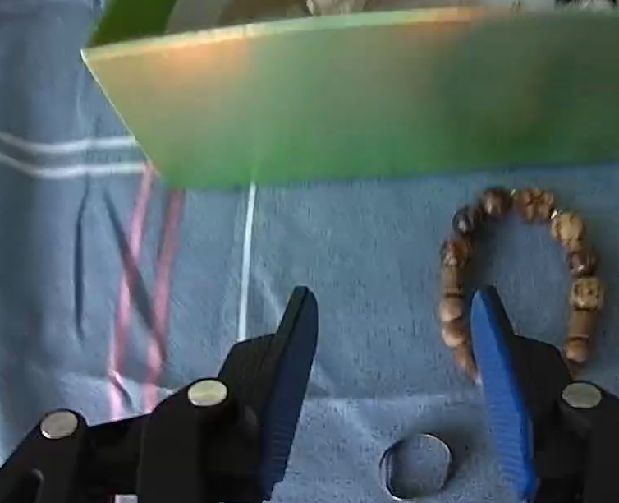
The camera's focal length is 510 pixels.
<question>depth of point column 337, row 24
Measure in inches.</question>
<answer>Approximately 4.4 inches.</answer>
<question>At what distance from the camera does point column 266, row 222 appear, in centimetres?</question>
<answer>That's 17.6 centimetres.</answer>
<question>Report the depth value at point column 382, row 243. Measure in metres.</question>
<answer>Estimated at 0.165 metres.</answer>
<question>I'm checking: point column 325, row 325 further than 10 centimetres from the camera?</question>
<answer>yep</answer>
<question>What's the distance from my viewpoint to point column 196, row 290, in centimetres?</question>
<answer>About 17.0 centimetres.</answer>
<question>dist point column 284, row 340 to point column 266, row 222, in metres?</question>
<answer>It comes to 0.082 metres.</answer>
